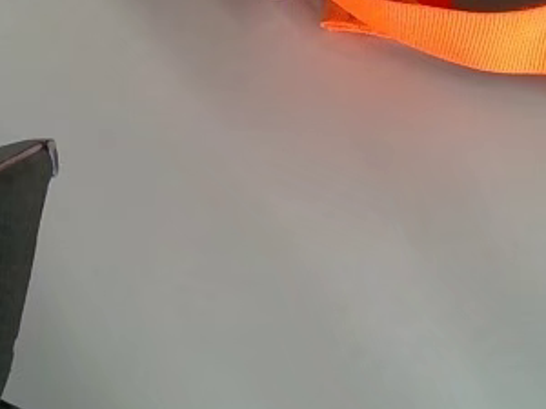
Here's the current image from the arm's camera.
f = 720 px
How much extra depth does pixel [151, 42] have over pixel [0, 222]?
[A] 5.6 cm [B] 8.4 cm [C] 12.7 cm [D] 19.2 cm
C
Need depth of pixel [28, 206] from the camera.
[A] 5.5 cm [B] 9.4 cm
B
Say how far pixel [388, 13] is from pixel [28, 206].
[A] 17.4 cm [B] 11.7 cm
B
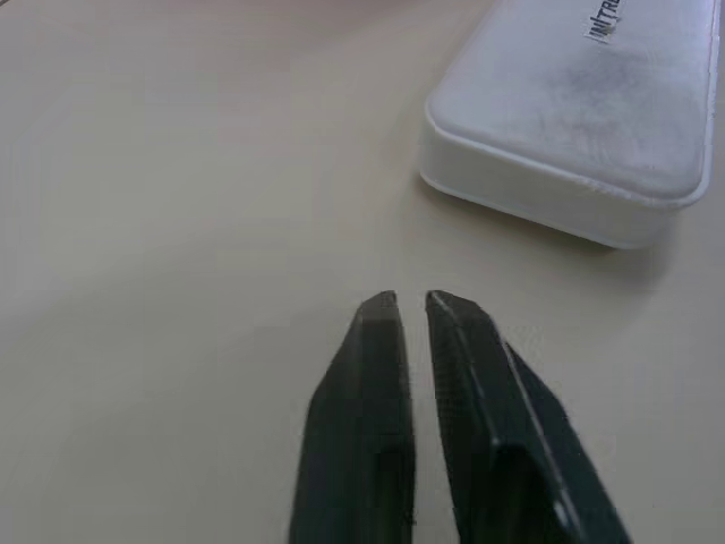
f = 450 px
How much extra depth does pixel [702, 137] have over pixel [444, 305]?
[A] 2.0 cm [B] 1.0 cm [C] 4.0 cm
C
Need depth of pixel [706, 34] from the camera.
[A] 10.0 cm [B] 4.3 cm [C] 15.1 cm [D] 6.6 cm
C
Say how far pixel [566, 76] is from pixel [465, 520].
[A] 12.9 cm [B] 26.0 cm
A
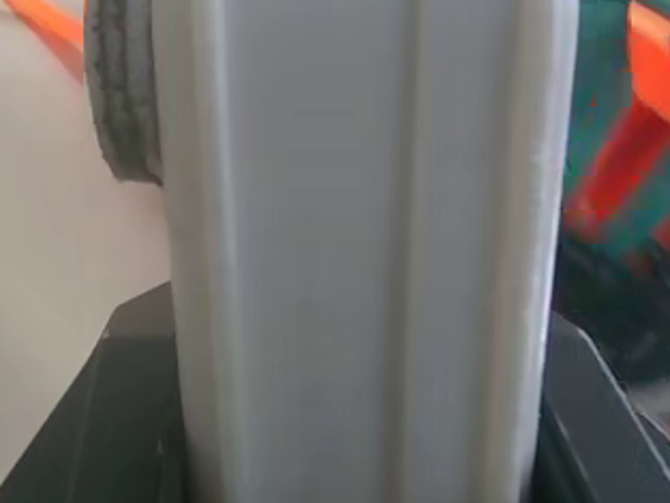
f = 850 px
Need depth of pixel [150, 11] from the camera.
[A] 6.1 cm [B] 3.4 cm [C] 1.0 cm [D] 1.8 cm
A
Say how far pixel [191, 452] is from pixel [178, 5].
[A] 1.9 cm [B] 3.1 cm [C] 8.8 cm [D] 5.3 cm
B
